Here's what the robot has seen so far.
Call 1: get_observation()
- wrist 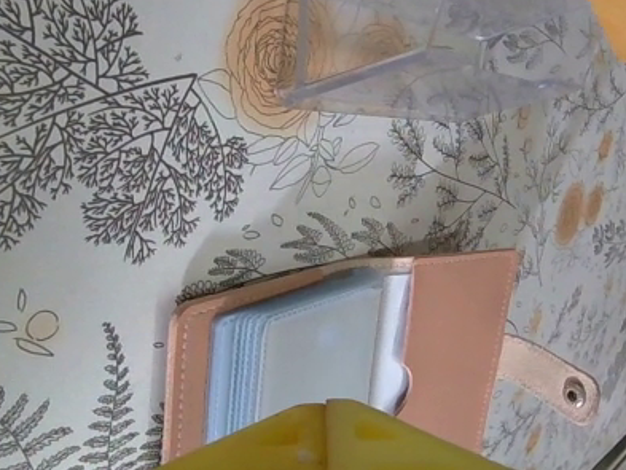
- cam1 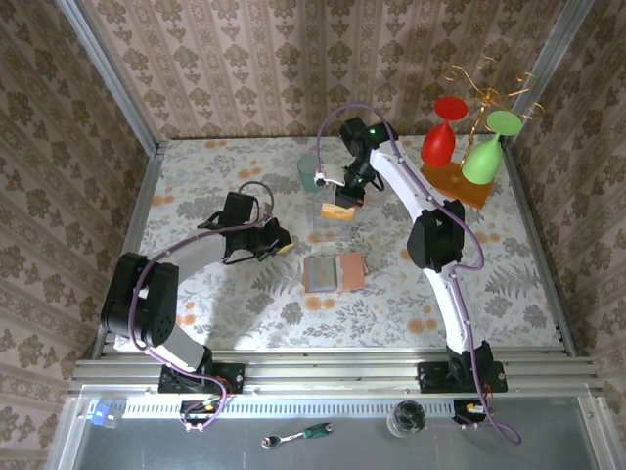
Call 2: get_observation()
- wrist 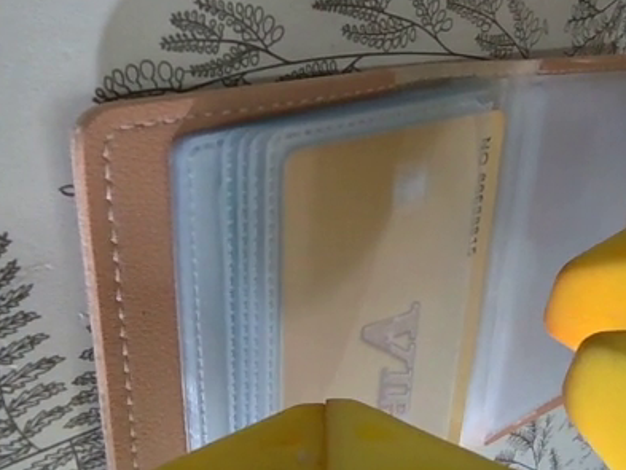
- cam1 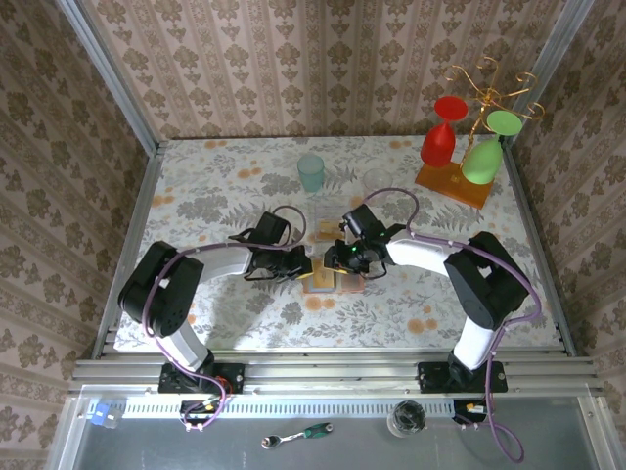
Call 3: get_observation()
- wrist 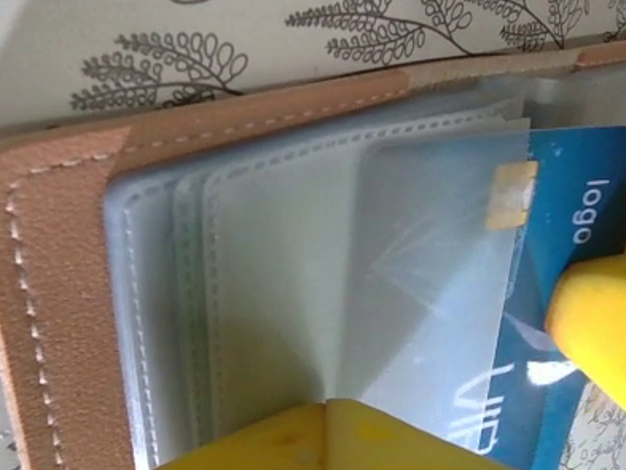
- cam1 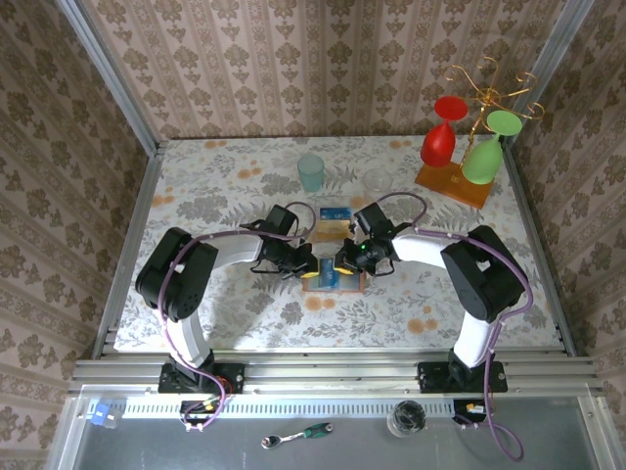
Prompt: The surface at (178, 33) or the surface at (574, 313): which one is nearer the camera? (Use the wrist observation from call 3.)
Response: The surface at (178, 33)

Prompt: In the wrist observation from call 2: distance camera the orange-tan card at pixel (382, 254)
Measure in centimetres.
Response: 11.3cm

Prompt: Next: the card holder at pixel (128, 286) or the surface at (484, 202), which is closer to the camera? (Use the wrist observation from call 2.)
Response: The card holder at pixel (128, 286)

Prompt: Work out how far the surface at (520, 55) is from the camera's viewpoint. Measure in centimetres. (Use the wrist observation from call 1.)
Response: 26.6cm

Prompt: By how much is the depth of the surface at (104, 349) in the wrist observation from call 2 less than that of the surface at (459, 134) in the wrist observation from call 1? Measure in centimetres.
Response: 16.3cm

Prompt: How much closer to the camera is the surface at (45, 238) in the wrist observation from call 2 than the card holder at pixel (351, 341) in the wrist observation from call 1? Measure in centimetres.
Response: 12.2cm

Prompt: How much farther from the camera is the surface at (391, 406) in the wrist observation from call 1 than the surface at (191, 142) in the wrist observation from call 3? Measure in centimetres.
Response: 17.3cm

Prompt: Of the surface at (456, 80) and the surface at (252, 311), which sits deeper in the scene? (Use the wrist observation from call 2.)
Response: The surface at (456, 80)

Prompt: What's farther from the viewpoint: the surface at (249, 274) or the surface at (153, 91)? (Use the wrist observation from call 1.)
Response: The surface at (249, 274)

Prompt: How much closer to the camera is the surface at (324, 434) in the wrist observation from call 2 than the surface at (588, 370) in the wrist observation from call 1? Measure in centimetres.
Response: 41.0cm

